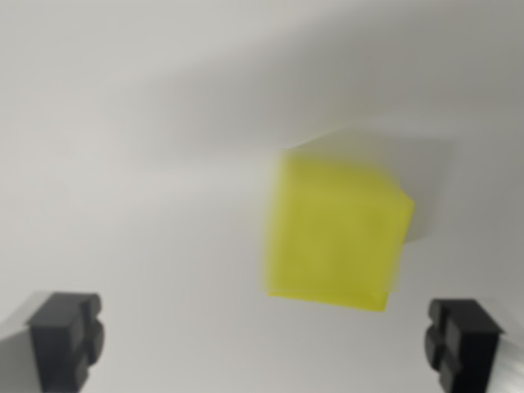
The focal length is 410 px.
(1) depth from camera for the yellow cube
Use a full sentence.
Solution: From the lens, the yellow cube is about 178 mm away.
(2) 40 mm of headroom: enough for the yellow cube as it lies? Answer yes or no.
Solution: no
